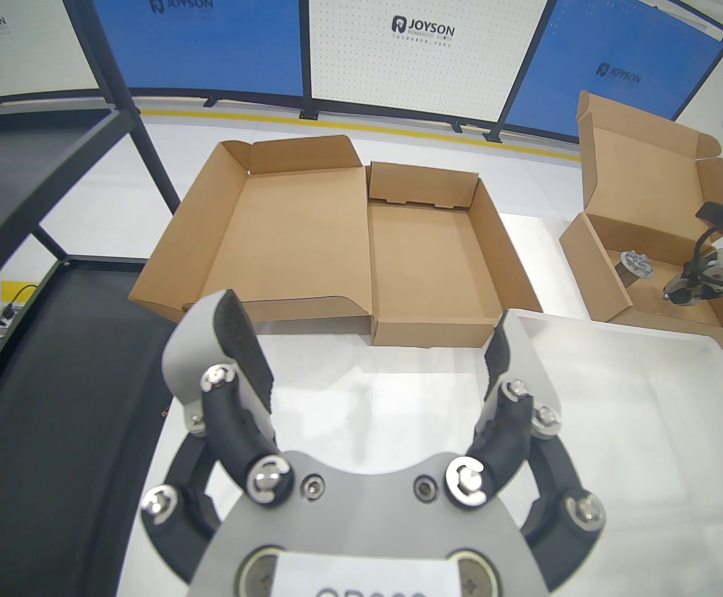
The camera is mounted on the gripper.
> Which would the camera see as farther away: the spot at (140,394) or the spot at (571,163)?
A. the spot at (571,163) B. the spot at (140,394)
A
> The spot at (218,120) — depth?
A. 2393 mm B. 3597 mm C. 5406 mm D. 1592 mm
D
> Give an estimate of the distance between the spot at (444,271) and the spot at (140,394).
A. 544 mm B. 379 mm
A
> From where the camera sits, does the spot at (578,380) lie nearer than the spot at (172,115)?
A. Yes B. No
A
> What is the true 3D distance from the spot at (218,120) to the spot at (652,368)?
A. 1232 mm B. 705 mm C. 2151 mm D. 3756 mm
C
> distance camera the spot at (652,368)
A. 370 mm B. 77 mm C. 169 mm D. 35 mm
A
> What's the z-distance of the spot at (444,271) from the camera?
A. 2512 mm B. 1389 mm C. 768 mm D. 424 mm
D
